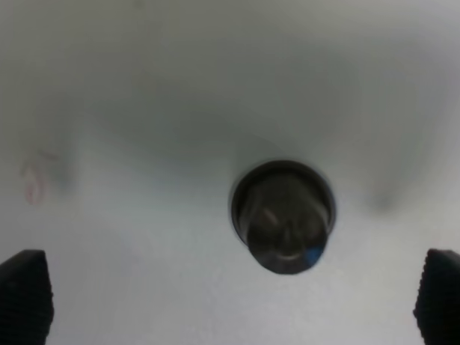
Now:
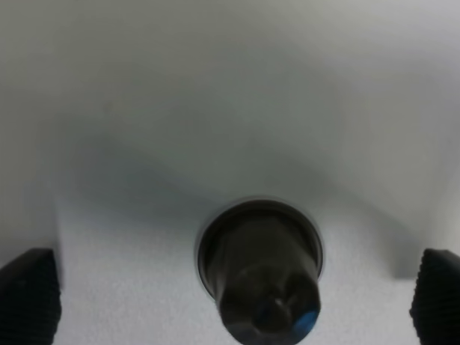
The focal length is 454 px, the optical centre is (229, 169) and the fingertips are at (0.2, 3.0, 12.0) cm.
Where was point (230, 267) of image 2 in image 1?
[255, 208]
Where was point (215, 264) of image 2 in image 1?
[244, 211]
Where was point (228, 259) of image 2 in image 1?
[254, 204]
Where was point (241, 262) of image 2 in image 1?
[263, 203]
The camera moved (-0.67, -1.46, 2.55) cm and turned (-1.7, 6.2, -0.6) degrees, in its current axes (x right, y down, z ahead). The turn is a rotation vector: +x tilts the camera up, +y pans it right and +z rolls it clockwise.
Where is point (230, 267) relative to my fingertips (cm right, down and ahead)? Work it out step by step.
In image 1: (255, 208)
Lens distortion: small
With the camera's turn undone = (255, 208) rotated by (1.7, -6.2, 0.6) degrees = (205, 194)
Shift in y = 194 - 267 = -73 px
Pixels from centre = 194 - 169 = 25 px
Depth = (focal length * move down - pixels from centre * move ahead) / shift = (454 * (-1.46) - 25 * 2.55) / (-73) = (-662.84 - 63.75) / (-73) = -726.59 / (-73) = 10.0 cm
Right of the camera = (x - centre x) * depth / focal length = (230 - 229) * 10.0 / 454 = 0.0 cm
Down from the camera = (y - centre y) * depth / focal length = (267 - 169) * 10.0 / 454 = 2.2 cm
From the fingertips = (right, down, depth) - fingertips = (0.0, 2.2, 10.0) - (0.2, 3.0, 12.0) = (-0.2, -0.8, -2.0) cm
Between the fingers? maybe
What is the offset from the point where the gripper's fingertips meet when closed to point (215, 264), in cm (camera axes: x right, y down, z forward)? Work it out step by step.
In image 1: (244, 211)
Lens distortion: small
With the camera's turn undone = (244, 211) rotated by (1.7, -6.2, 0.6) degrees = (194, 197)
Shift in y = 197 - 264 = -67 px
Pixels from centre = 197 - 169 = 28 px
Depth = (focal length * move down - pixels from centre * move ahead) / shift = (454 * (-1.46) - 28 * 2.55) / (-67) = (-662.84 - 71.4) / (-67) = -734.24 / (-67) = 11.0 cm
Right of the camera = (x - centre x) * depth / focal length = (215 - 229) * 11.0 / 454 = -0.3 cm
Down from the camera = (y - centre y) * depth / focal length = (264 - 169) * 11.0 / 454 = 2.3 cm
From the fingertips = (right, down, depth) - fingertips = (-0.3, 2.3, 11.0) - (0.2, 3.0, 12.0) = (-0.5, -0.7, -1.0) cm
Between the fingers? maybe
